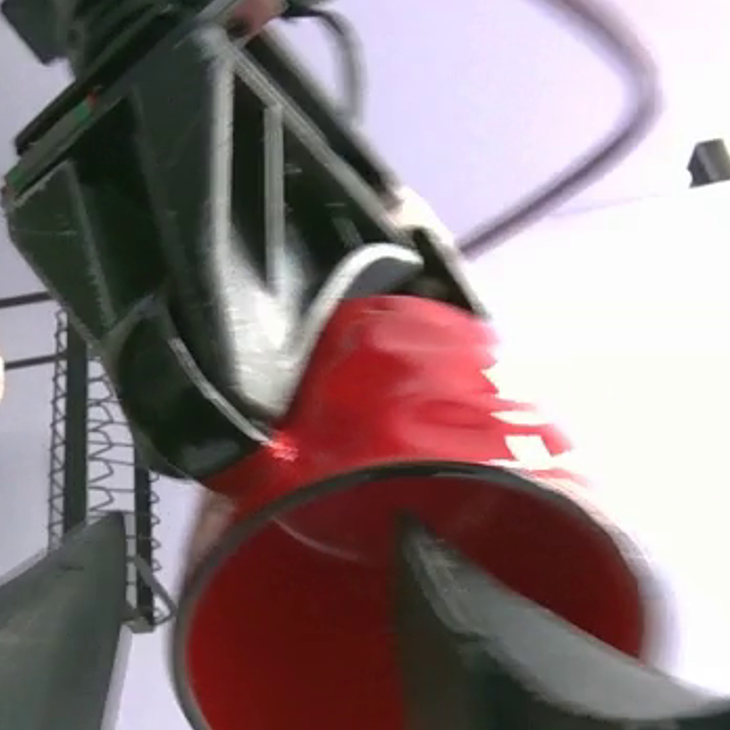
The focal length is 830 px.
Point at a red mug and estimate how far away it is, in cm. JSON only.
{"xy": [401, 422], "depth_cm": 14.1}
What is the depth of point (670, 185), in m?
0.957
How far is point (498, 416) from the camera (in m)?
0.146
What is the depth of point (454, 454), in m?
0.135
